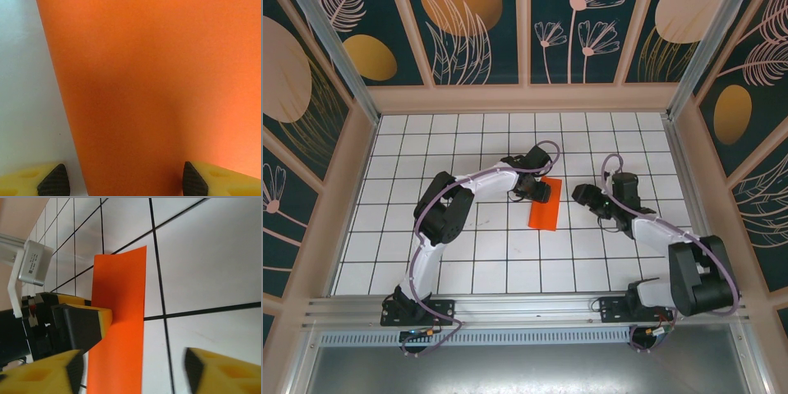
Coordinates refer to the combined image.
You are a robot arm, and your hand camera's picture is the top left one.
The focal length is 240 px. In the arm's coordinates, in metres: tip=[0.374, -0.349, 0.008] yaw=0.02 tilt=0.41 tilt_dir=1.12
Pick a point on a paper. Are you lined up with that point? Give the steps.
Paper: at (170, 57)
Spot straight below the gripper: (123, 171)
Error right in the image: about 0.016 m
Error up in the image: about 0.044 m
Image right, in the arm's axes = (cos(yaw), sin(yaw)) = (cos(0.02), sin(0.02)) = (1.000, 0.020)
Image up, in the arm's axes = (-sin(yaw), cos(yaw)) = (-0.020, 1.000)
Move = error right * image right + error up * image up = 0.016 * (1.000, 0.020) + 0.044 * (-0.020, 1.000) = (0.015, 0.044) m
Target = tip + move = (0.374, -0.349) + (0.015, 0.044) = (0.389, -0.305) m
Length of the move = sqrt(0.015^2 + 0.044^2) = 0.046 m
Lined up (within 0.02 m)? 0.046 >= 0.02, so no
